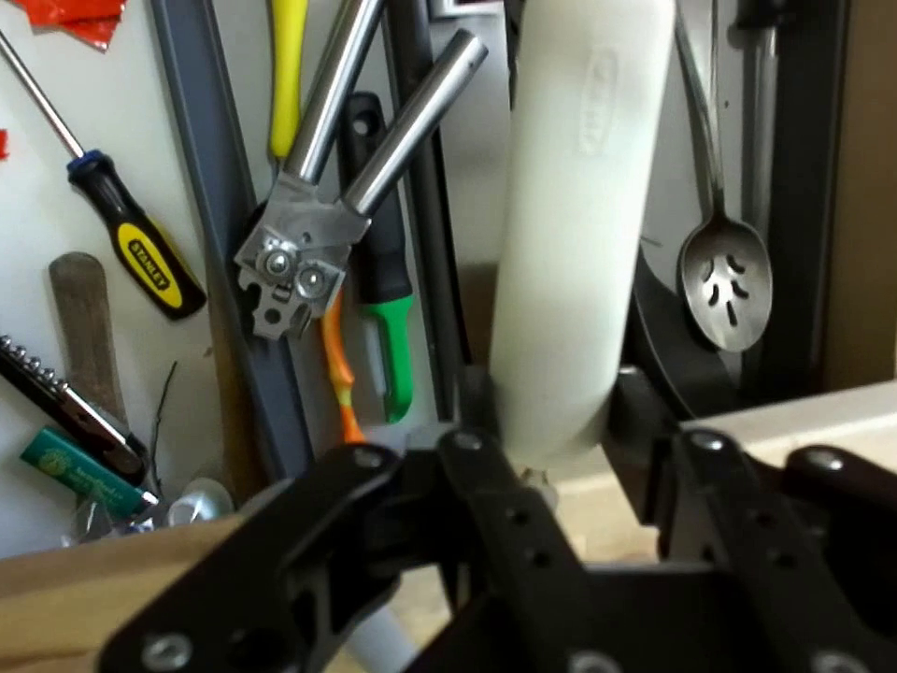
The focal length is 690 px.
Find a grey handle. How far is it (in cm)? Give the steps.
Location: (458, 64)
Opposite edges: (353, 210), (476, 37)
Span in the image = sqrt((476 - 353)^2 + (210 - 37)^2) = 212 px
Physical span ≈ 10.0 cm
Distance from the camera = focal length * physical span / span in the image = 690 * 10.0 / 212 = 32.5 cm
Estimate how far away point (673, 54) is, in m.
0.391
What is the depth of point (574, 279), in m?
0.148
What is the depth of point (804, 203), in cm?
40.2
